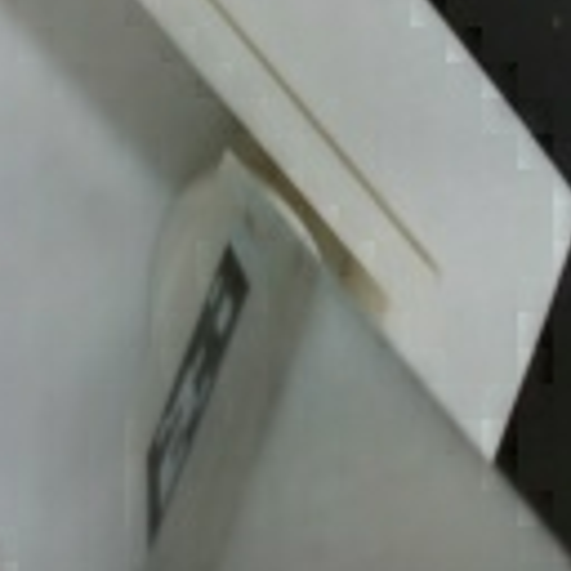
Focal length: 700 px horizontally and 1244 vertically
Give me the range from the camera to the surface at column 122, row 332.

14.5 centimetres.

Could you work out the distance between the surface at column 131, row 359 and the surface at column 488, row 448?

The distance is about 7.1 centimetres.

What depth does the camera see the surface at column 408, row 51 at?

It's 12.4 centimetres away.

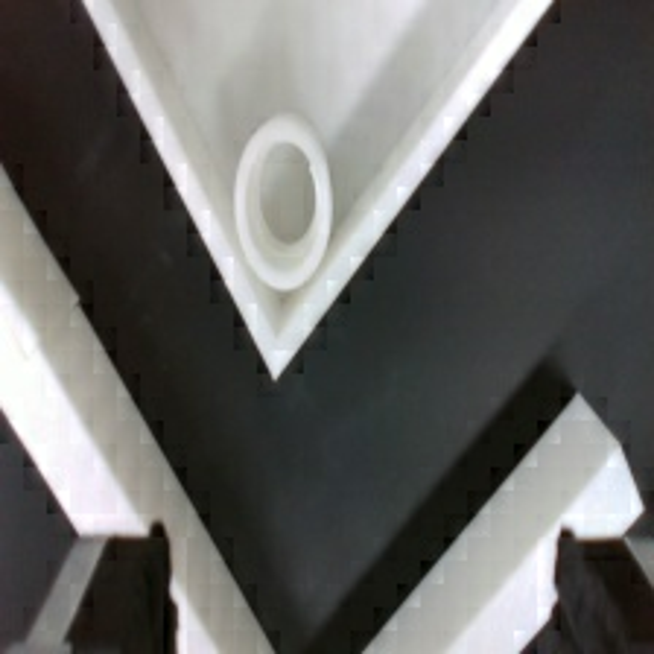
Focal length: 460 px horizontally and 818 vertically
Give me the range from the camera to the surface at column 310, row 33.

17.8 centimetres.

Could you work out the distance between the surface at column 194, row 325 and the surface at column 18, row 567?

The distance is about 10.1 centimetres.

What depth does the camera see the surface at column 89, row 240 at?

It's 18.9 centimetres away.

